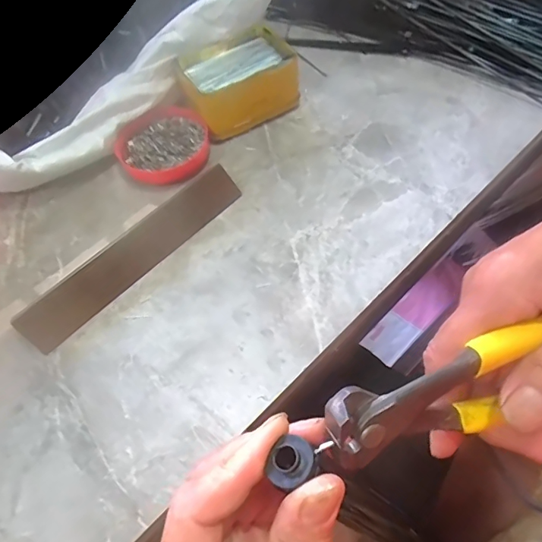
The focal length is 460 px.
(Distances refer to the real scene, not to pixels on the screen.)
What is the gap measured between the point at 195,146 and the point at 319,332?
231 mm

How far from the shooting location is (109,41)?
0.479 metres

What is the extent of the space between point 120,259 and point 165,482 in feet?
0.593

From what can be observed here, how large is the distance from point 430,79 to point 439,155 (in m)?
0.119

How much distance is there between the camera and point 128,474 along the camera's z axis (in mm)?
314

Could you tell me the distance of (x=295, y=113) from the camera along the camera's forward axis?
1.623 feet

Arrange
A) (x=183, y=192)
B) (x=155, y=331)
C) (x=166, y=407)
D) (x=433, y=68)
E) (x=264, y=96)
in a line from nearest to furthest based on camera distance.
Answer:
(x=166, y=407) < (x=155, y=331) < (x=183, y=192) < (x=264, y=96) < (x=433, y=68)

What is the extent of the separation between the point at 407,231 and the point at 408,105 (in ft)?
0.547

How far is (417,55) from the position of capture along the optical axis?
0.528 metres

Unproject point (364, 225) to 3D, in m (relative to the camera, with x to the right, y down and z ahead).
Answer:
(0.083, -0.040, 0.408)

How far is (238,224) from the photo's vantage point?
42.0cm

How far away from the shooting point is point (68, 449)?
326 millimetres

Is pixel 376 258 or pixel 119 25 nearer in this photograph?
pixel 376 258

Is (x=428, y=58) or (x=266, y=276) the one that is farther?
(x=428, y=58)

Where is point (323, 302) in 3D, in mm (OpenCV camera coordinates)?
(42, 25, 371)

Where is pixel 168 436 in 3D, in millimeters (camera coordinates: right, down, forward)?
(-72, 116, 325)

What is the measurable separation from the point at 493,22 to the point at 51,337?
537mm

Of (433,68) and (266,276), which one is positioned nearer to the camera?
(266,276)

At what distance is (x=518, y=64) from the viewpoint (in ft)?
1.580

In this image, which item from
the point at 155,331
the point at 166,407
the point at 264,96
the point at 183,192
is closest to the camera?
the point at 166,407

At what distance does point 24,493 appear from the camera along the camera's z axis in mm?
314

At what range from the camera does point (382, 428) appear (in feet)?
0.575

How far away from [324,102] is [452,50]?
0.499ft
